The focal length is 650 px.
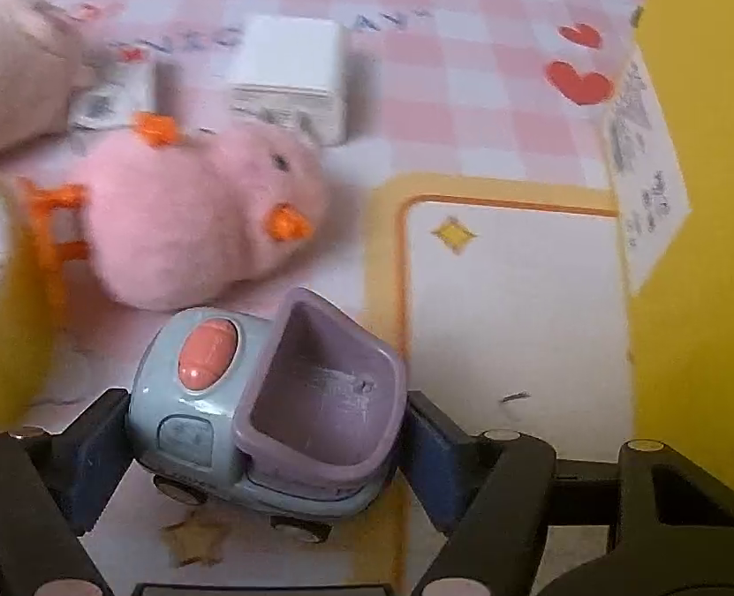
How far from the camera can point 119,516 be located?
0.157 meters

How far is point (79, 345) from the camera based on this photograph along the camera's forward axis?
183mm

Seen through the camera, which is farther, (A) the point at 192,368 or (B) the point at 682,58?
(B) the point at 682,58

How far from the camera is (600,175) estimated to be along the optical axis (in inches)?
9.89

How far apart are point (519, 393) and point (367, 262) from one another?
0.064 meters

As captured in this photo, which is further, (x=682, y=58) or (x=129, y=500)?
(x=682, y=58)

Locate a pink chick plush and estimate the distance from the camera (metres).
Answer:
(197, 218), 0.167 metres

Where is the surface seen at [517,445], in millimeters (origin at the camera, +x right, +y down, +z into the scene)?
(23, 22, 97)

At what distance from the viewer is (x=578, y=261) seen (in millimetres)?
223

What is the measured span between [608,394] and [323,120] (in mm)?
136

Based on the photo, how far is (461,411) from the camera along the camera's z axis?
7.34 inches

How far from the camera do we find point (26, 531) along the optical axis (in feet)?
0.213

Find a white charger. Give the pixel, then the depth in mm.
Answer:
(290, 77), 228 mm

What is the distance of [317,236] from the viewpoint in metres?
0.218

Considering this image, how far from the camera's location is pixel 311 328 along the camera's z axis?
12.5cm

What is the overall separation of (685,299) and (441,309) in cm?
7.6

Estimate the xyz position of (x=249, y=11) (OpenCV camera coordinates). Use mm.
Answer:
(-54, -139, 297)

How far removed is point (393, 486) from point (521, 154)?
144 mm

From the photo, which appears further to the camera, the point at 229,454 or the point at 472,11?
the point at 472,11

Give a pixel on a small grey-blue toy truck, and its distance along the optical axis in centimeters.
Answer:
(268,412), 11.4 centimeters
